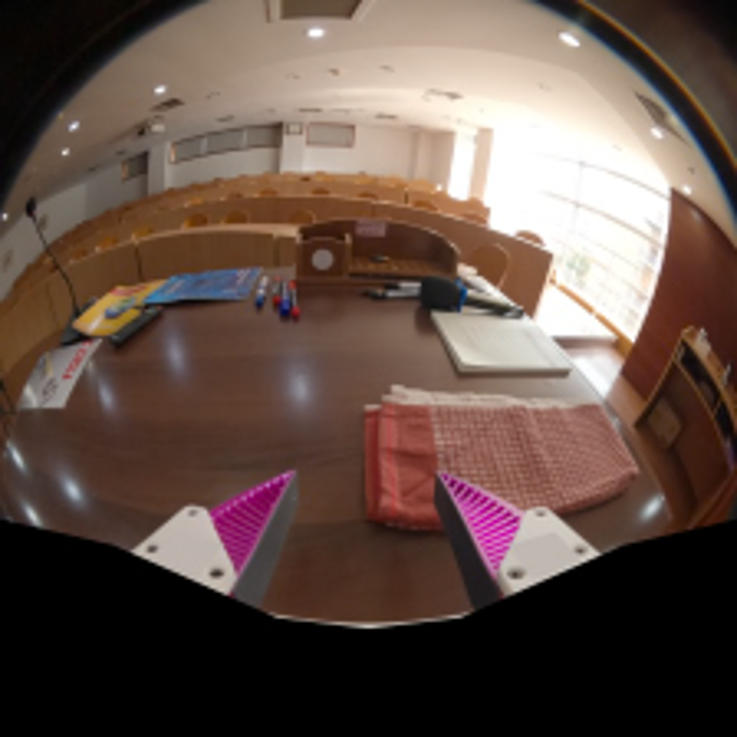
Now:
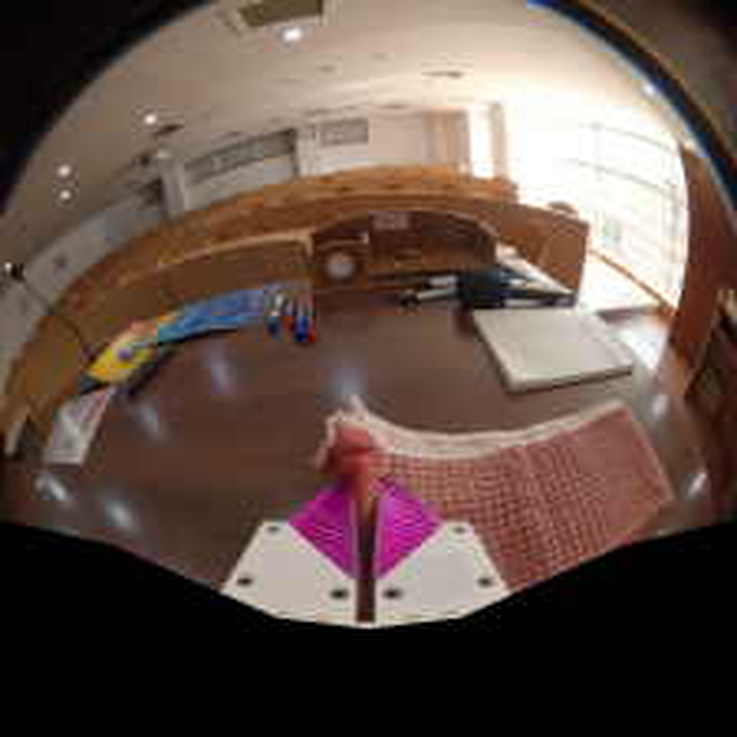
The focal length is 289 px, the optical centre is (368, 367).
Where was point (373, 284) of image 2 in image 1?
[348, 279]
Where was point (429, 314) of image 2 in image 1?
[395, 310]
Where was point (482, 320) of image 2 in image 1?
[439, 319]
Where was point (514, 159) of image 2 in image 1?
[491, 185]
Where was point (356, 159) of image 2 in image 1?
[337, 163]
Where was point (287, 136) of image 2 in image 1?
[276, 130]
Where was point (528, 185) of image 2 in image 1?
[499, 212]
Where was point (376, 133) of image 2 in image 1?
[362, 140]
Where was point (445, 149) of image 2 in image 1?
[425, 166]
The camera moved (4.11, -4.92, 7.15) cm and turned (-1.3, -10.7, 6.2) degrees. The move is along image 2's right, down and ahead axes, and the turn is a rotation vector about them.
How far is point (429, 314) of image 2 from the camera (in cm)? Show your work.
Match in image 1: (395, 310)
Lens distortion: small
Corrected for the turn = (395, 310) rotated by (1.3, 10.7, -6.2) degrees = (444, 295)
Shift in y = 295 − 314 = -19 px
Pixels from centre = 295 − 367 = -72 px
Depth = (focal length × move down − pixels from centre × move ahead) ÷ shift = (289 × (-4.92) − (-72) × 7.15) ÷ (-19) = (-1421.88 − (-514.8)) ÷ (-19) = -907.08 ÷ (-19) = 47.7 cm
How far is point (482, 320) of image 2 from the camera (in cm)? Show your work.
Match in image 1: (439, 319)
Lens distortion: small
Corrected for the turn = (439, 319) rotated by (1.3, 10.7, -6.2) degrees = (494, 298)
Shift in y = 298 − 320 = -22 px
Pixels from centre = 298 − 367 = -69 px
Depth = (focal length × move down − pixels from centre × move ahead) ÷ shift = (289 × (-4.92) − (-69) × 7.15) ÷ (-22) = (-1421.88 − (-493.35)) ÷ (-22) = -928.53 ÷ (-22) = 42.2 cm
